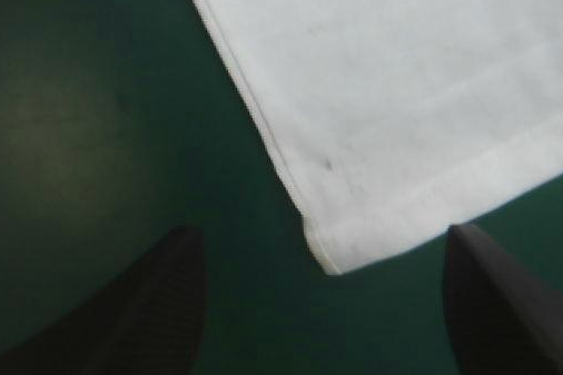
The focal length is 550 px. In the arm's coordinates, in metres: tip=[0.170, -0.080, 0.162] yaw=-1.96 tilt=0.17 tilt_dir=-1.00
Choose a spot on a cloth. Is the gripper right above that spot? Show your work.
Cloth: at (435, 43)
Where the gripper would land: (307, 163)
Offset right in the picture ≈ 0.046 m
Offset up in the picture ≈ 0.040 m
Picture right, in the arm's axes = (cos(yaw), sin(yaw)) = (cos(-1.96), sin(-1.96)) = (-0.379, -0.925)
Picture up, in the arm's axes = (-sin(yaw), cos(yaw)) = (0.925, -0.379)
Move = offset right × picture right + offset up × picture up = 0.046 × (-0.379, -0.925) + 0.040 × (0.925, -0.379) = (0.020, -0.058) m
New position = tip + move = (0.170, -0.080) + (0.020, -0.058) = (0.190, -0.138) m
Distance to move = √(0.020² + (-0.058)²) = 0.061 m
Lined up (within 0.02 m)? 0.061 ≥ 0.02, so no
